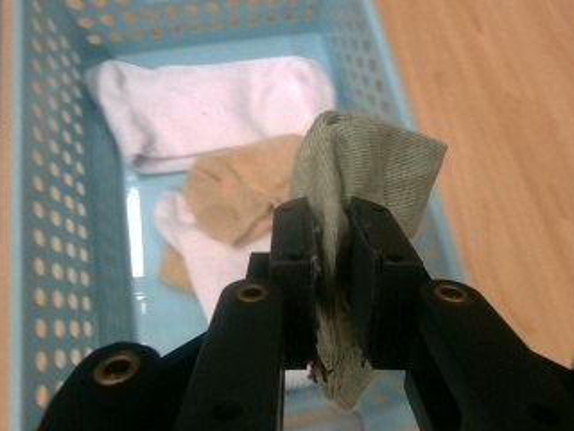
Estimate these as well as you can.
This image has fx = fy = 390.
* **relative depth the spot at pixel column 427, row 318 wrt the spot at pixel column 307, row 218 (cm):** -2.4
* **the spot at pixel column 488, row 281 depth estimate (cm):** 27.7
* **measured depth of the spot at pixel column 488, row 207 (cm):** 29.5
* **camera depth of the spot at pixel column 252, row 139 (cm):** 28.4
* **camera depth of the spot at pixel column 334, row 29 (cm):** 29.6
